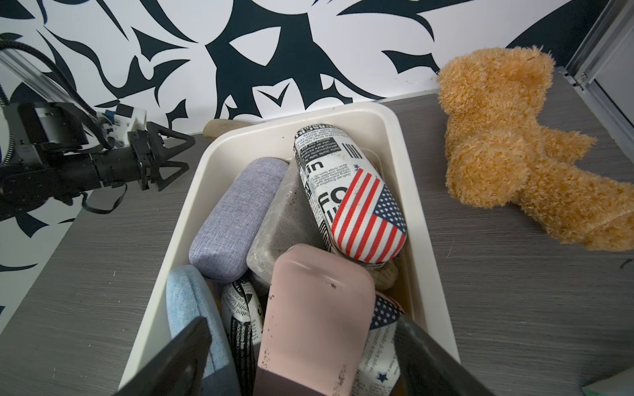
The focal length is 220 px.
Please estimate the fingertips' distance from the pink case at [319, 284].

44 mm

